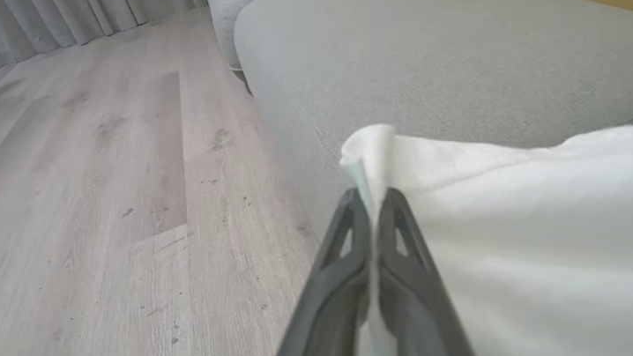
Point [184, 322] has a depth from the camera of 31.5 inches.
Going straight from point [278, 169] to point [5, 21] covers 109.8 inches.
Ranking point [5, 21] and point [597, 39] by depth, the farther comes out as point [5, 21].
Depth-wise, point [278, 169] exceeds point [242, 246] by 7.9 inches.
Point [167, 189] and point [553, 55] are 38.9 inches apart.
